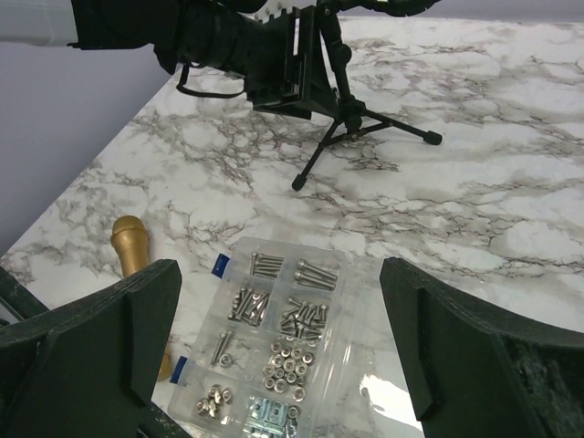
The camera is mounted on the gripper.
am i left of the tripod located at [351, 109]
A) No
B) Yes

B

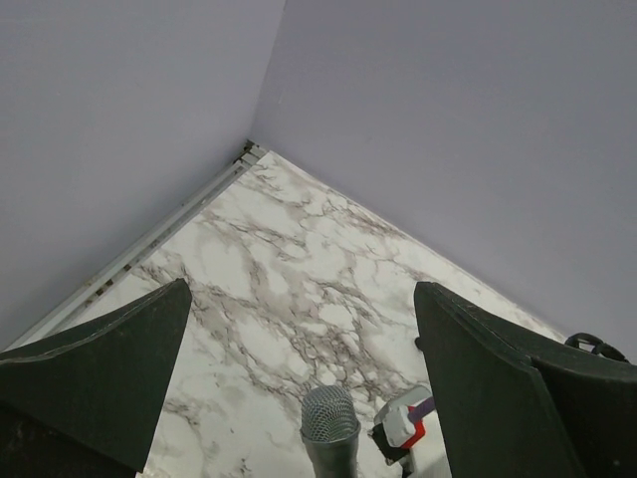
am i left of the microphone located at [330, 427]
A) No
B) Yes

B

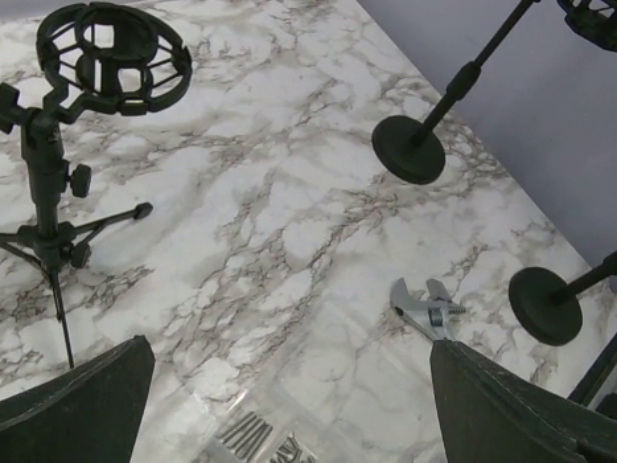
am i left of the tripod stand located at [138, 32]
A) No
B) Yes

A

